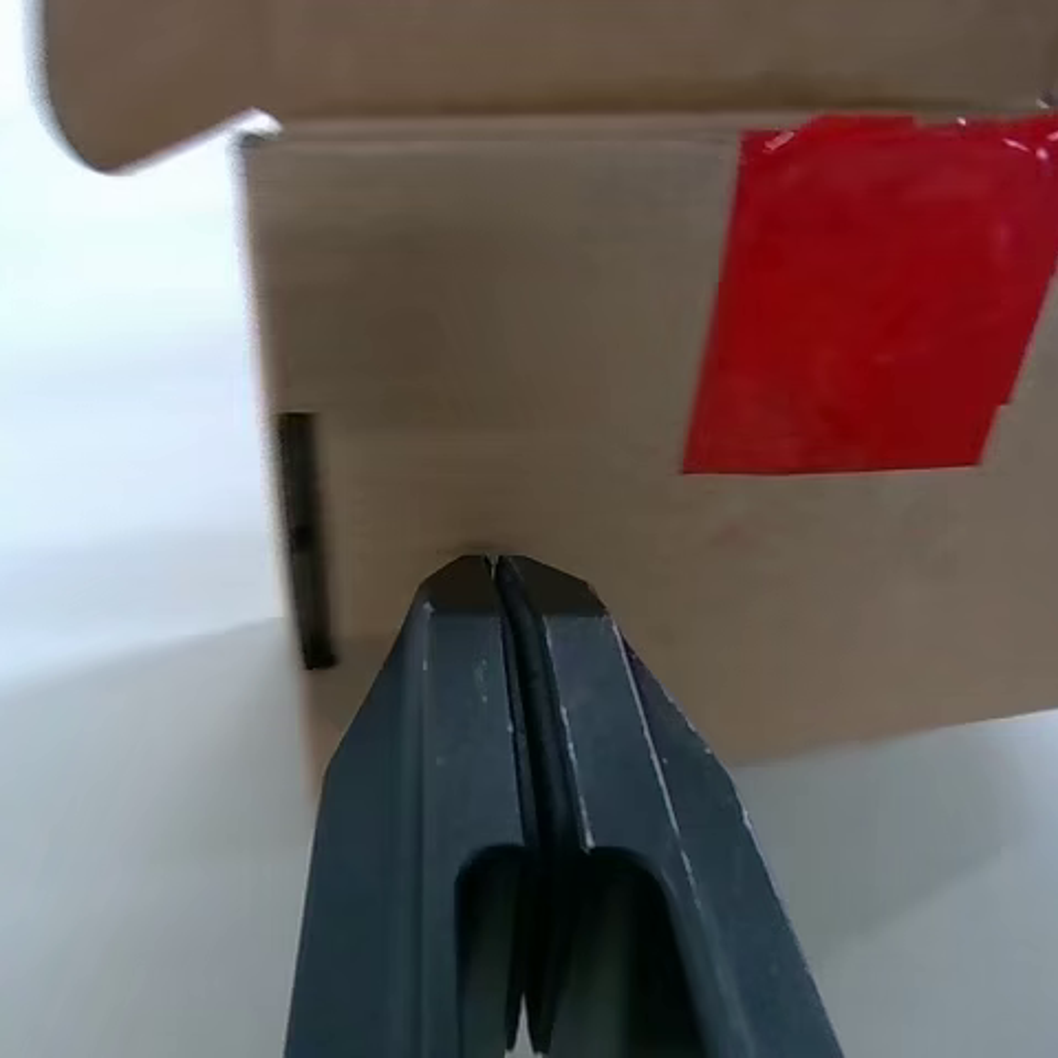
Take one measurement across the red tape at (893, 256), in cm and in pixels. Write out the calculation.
Actual size ≈ 3.7 cm
Edges: (893, 117), (893, 470)
Size in the image = 470 − 117 = 353 px
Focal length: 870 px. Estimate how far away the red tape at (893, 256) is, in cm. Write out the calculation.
Distance = focal length × actual size / size in the image = 870 × 3.7 / 353 = 9.1 cm
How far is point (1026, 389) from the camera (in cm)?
9.5
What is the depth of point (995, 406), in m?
0.095
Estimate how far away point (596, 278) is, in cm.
8.5
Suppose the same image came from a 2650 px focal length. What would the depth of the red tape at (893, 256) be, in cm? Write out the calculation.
Distance = focal length × actual size / size in the image = 2650 × 3.7 / 353 = 27.8 cm
